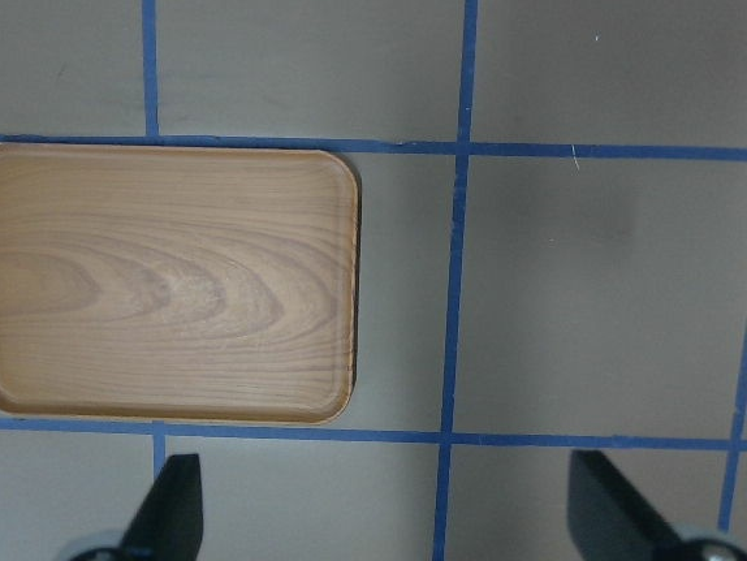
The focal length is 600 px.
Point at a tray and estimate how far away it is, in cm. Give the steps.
Pixel: (152, 281)
Endpoints: (156, 417), (163, 148)
Size in the image = √((163 - 156)² + (417 - 148)²) = 269 px
True size ≈ 22.4 cm
Depth = focal length × true size / size in the image = 600 × 22.4 / 269 = 50.0 cm
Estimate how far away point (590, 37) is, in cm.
45.5
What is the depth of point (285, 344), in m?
0.494
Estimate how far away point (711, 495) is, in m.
0.510
